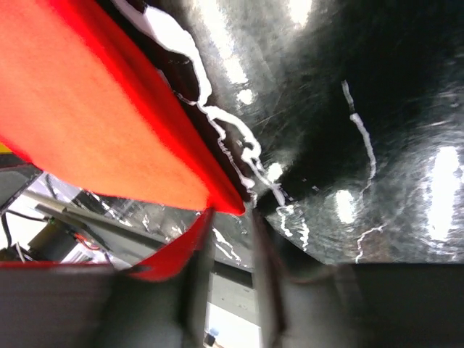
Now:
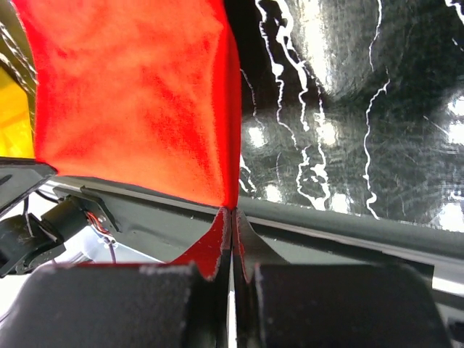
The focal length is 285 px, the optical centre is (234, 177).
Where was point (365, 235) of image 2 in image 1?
hidden
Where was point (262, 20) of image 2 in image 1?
[221, 136]
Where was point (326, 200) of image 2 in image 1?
hidden
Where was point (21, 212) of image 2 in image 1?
[4, 245]
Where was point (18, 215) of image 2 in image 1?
[1, 252]
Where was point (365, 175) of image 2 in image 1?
hidden
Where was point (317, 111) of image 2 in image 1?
[300, 225]
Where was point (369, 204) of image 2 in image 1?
hidden
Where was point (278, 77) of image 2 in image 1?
[249, 188]
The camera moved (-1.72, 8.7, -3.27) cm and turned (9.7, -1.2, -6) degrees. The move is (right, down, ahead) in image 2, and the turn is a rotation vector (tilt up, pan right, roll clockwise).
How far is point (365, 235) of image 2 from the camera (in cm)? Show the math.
Match in image 1: hidden, so can't triangulate
Estimated depth ~ 19.7 cm
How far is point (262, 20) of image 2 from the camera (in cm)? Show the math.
Match in image 1: (221, 136)
Lens distortion: small
Corrected for the turn = (221, 136) rotated by (-9.7, 1.2, 6) degrees = (229, 184)
Shift in y = 184 - 20 = 164 px
Pixels from centre = 184 - 177 = 7 px
Depth = (focal length * move down - pixels from centre * move ahead) / shift = (285 * 8.7 - 7 * (-3.27)) / 164 = (2479.5 - (-22.89)) / 164 = 2502.39 / 164 = 15.3 cm
